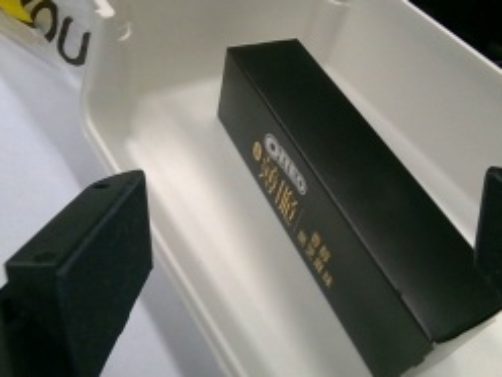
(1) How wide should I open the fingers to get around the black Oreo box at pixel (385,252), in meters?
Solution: 0.067 m.
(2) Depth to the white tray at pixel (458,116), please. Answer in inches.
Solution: 11.1 in.
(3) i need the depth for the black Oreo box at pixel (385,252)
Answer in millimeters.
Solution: 181 mm.
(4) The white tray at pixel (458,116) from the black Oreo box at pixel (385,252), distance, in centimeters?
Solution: 14.2 cm.
